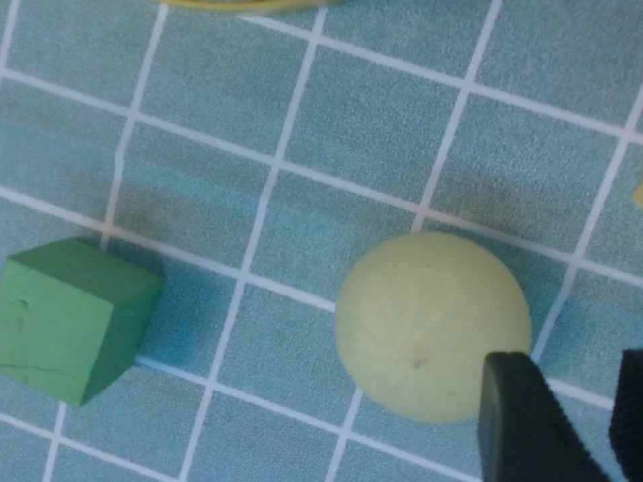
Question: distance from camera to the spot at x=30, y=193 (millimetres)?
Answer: Approximately 207 millimetres

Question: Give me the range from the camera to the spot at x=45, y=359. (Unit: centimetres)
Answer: Approximately 17.7 centimetres

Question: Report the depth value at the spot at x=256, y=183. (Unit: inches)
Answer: Approximately 7.6 inches

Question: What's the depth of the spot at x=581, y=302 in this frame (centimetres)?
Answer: Approximately 18.3 centimetres

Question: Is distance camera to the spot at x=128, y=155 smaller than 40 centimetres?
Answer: Yes

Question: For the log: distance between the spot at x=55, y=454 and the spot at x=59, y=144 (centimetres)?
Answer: Approximately 11.1 centimetres

